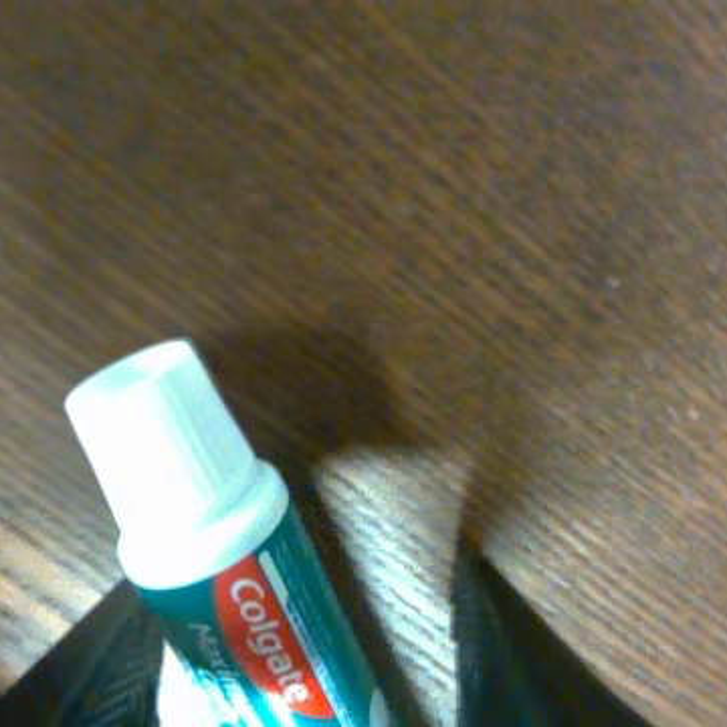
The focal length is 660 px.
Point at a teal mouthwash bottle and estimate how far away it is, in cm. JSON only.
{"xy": [219, 562], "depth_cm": 7.5}
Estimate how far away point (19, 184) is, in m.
0.08
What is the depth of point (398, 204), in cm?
8.5
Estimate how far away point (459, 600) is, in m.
0.09
